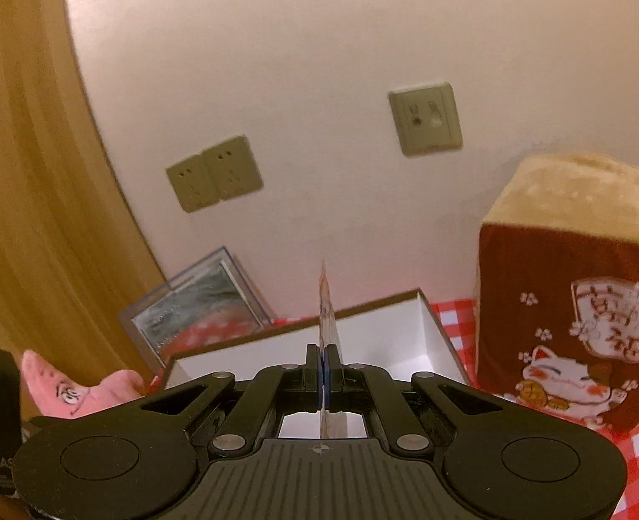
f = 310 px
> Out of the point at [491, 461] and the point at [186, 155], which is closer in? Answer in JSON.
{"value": "point at [491, 461]"}
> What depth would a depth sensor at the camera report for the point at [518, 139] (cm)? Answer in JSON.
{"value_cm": 34.1}
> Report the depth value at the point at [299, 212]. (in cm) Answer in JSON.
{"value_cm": 48.2}
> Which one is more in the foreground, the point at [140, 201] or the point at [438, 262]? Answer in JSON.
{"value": "point at [438, 262]"}
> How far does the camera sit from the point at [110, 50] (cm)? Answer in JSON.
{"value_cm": 38.6}
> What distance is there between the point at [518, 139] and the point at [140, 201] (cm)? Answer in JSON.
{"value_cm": 65.6}
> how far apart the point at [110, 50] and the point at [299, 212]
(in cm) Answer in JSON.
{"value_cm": 49.2}
